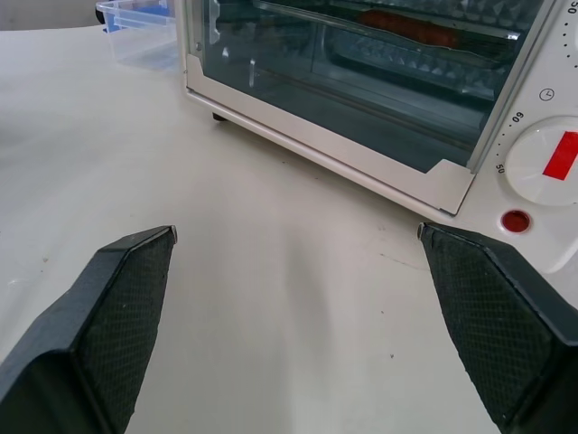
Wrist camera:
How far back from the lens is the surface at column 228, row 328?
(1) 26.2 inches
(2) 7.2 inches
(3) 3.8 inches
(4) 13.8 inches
(2) 7.2 inches
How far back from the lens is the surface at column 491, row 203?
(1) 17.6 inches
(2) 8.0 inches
(2) 8.0 inches
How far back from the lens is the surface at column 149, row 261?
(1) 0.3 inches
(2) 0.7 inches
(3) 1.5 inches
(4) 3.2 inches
(4) 3.2 inches
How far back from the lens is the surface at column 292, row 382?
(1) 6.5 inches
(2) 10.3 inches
(1) 6.5 inches
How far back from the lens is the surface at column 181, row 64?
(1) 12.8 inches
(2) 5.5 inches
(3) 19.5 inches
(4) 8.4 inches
(1) 12.8 inches
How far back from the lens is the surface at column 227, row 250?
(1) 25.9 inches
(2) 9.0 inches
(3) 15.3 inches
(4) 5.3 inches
(2) 9.0 inches
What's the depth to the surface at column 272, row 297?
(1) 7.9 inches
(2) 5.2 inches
(1) 7.9 inches
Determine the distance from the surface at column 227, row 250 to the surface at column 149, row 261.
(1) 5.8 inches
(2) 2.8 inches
(1) 5.8 inches
